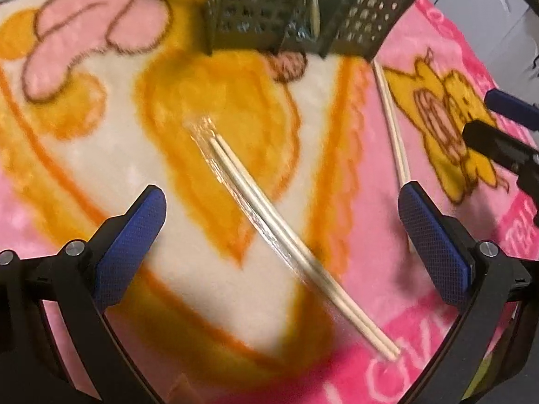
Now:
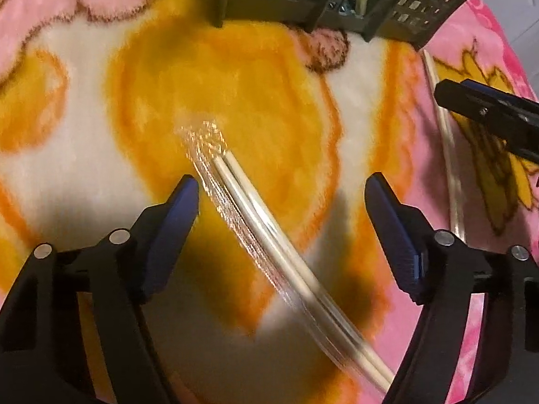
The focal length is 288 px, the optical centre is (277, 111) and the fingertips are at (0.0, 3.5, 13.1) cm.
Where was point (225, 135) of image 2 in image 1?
[217, 126]
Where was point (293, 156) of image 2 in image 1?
[265, 139]
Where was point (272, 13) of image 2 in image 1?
[247, 43]
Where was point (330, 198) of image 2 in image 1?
[293, 166]
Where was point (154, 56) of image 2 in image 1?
[166, 76]
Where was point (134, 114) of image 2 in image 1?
[155, 114]
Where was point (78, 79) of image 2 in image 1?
[114, 92]
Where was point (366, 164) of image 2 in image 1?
[320, 143]
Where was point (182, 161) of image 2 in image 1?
[190, 142]
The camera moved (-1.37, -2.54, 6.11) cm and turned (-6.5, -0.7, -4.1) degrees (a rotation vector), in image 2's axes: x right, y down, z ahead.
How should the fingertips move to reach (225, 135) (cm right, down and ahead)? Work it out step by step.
Match in image 1: (217, 126)
Lens distortion: small
Without the rotation = (217, 126) rotated by (6.5, 0.7, 4.1) degrees = (221, 89)
Shift in y = 89 - 135 = -46 px
Pixels from centre = 89 - 111 = -22 px
Depth = (focal length · move down - pixels from centre · move ahead) / shift = (288 · (-2.54) - (-22) · 6.11) / (-46) = (-731.52 - (-134.42)) / (-46) = -597.1 / (-46) = 13.0 cm
Right of the camera = (x - centre x) · depth / focal length = (225 - 277) · 13.0 / 288 = -2.3 cm
Down from the camera = (y - centre y) · depth / focal length = (135 - 111) · 13.0 / 288 = 1.1 cm
From the fingertips = (right, down, depth) - fingertips = (-2.3, 1.1, 13.0) - (0.0, 3.5, 13.1) = (-2.3, -2.4, -0.1) cm
Between the fingers? no
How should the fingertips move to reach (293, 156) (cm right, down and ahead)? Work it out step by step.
Match in image 1: (265, 139)
Lens distortion: small
Without the rotation = (265, 139) rotated by (6.5, 0.7, 4.1) degrees = (268, 105)
Shift in y = 105 - 156 = -51 px
Pixels from centre = 105 - 111 = -6 px
Depth = (focal length · move down - pixels from centre · move ahead) / shift = (288 · (-2.54) - (-6) · 6.11) / (-51) = (-731.52 - (-36.66)) / (-51) = -694.86 / (-51) = 13.6 cm
Right of the camera = (x - centre x) · depth / focal length = (293 - 277) · 13.6 / 288 = 0.8 cm
Down from the camera = (y - centre y) · depth / focal length = (156 - 111) · 13.6 / 288 = 2.1 cm
From the fingertips = (right, down, depth) - fingertips = (0.8, 2.1, 13.6) - (0.0, 3.5, 13.1) = (0.8, -1.4, 0.5) cm
Between the fingers? maybe
